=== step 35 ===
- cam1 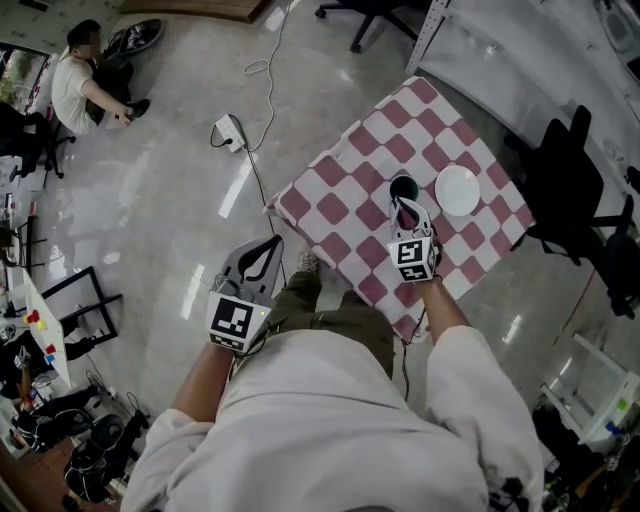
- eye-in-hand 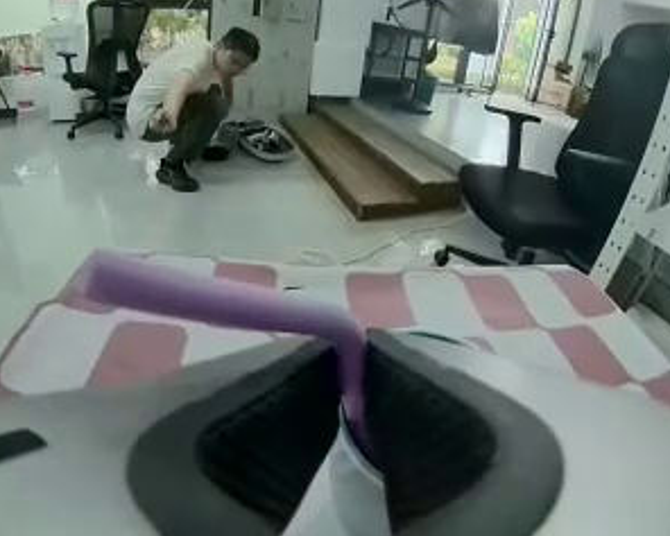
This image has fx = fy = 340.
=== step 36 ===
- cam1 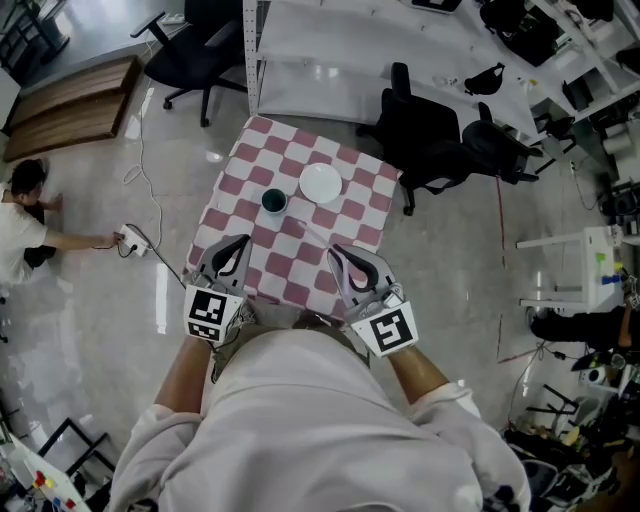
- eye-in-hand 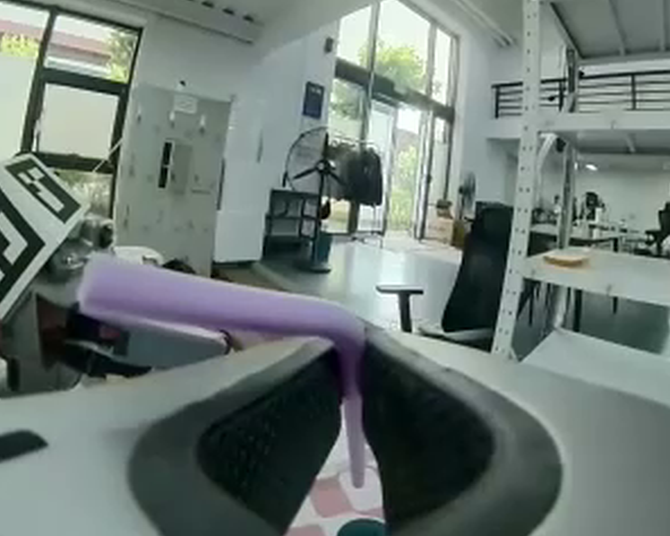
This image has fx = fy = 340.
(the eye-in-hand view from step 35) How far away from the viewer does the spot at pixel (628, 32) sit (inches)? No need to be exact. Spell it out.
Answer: thirty inches
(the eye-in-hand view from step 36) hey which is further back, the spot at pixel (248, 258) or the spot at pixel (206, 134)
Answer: the spot at pixel (248, 258)
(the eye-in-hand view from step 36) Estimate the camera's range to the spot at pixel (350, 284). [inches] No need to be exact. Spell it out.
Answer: one hundred twenty-four inches
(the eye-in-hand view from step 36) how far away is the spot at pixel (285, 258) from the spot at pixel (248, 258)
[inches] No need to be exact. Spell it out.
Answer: eighteen inches
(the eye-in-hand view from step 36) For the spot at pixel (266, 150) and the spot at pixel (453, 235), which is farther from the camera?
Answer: the spot at pixel (453, 235)
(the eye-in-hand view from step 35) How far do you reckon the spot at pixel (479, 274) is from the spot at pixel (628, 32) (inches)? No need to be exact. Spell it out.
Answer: forty-eight inches
